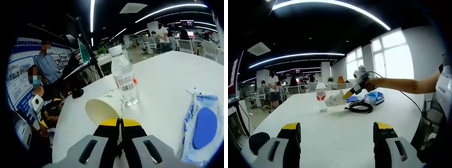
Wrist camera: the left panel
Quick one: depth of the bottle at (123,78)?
approximately 176 mm
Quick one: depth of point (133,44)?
approximately 4816 mm
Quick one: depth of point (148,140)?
approximately 53 mm
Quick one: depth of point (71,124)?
approximately 238 mm
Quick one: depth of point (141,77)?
approximately 375 mm
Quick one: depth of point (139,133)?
approximately 69 mm
